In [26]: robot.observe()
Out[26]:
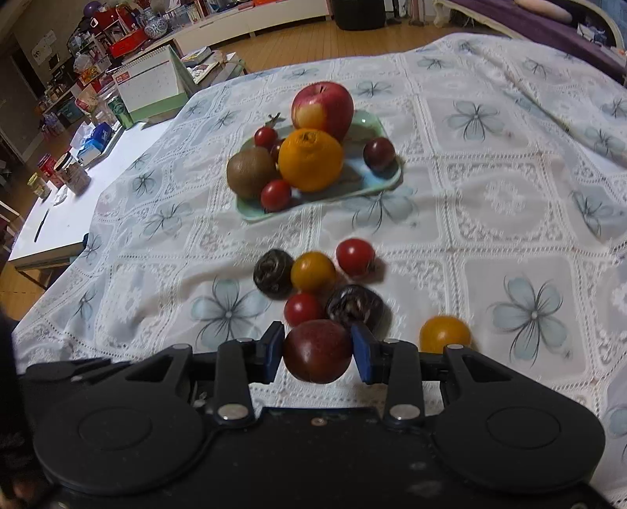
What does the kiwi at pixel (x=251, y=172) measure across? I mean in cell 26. about 0.062 m
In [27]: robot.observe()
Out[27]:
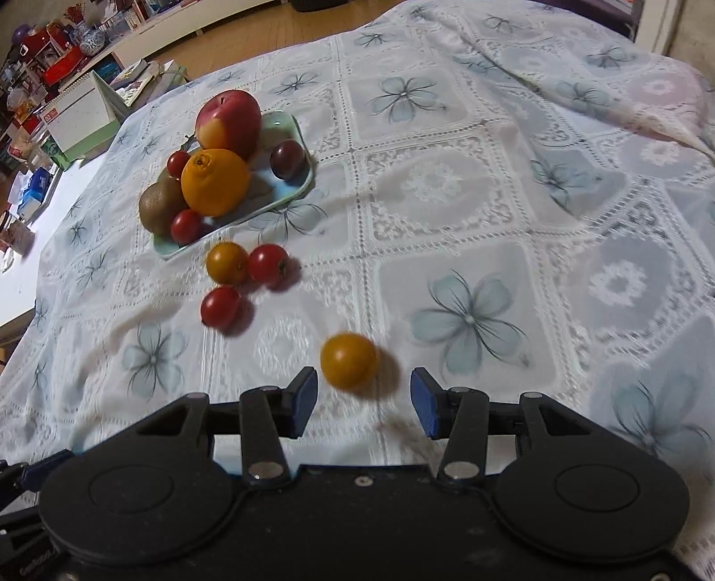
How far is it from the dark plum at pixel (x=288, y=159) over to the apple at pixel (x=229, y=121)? about 0.078 m
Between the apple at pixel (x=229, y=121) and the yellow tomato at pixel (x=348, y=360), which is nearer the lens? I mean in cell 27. the yellow tomato
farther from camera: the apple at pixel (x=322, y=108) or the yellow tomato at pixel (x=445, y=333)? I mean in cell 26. the apple
